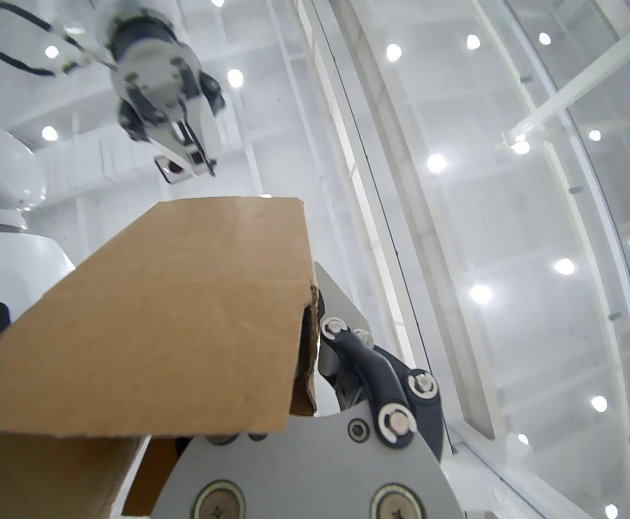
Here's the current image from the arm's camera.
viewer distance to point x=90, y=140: 262.7 in
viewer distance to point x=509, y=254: 216.6 in
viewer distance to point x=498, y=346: 210.9 in
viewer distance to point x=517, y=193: 220.8 in
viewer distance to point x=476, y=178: 227.4 in
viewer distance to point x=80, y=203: 273.2 in
